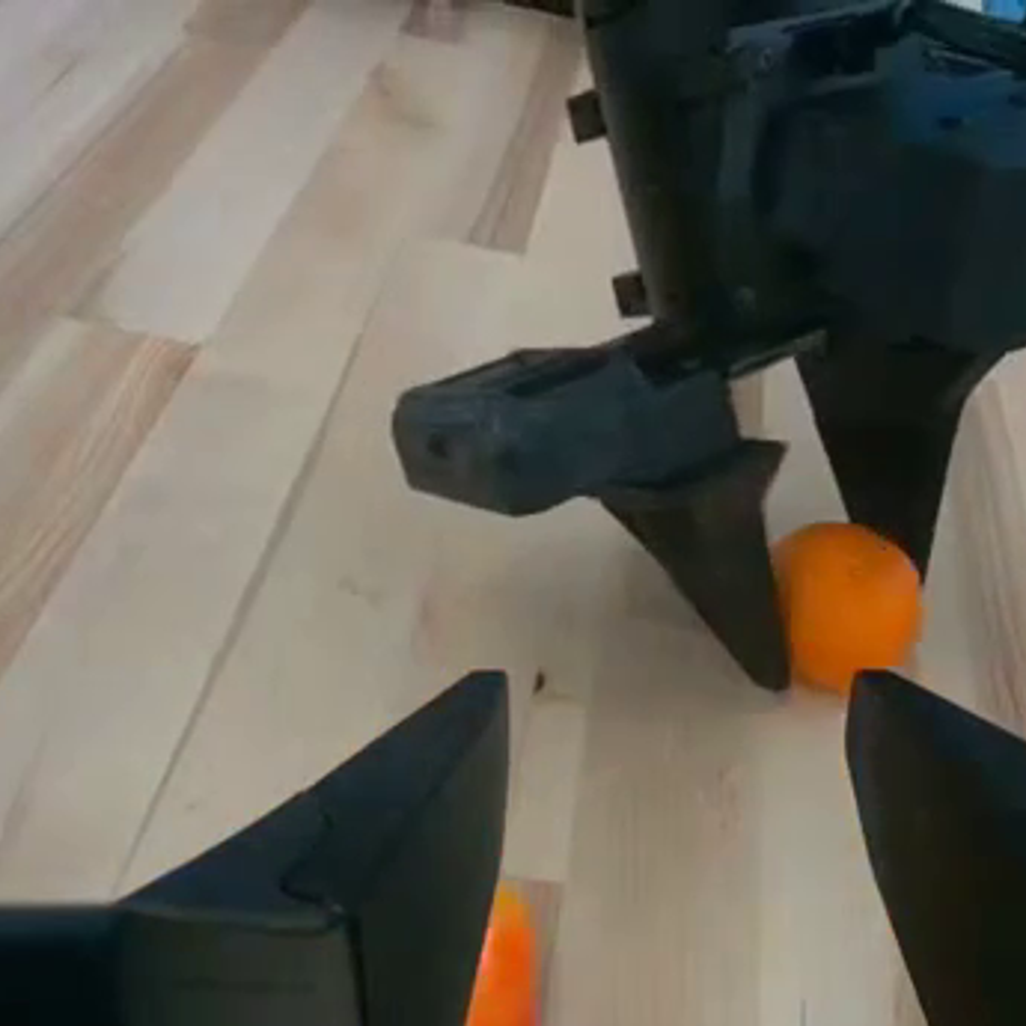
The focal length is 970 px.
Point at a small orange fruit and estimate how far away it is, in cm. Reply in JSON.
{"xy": [849, 575], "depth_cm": 24.2}
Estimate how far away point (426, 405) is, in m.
0.19
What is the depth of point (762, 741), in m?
0.24
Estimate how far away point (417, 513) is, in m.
0.27
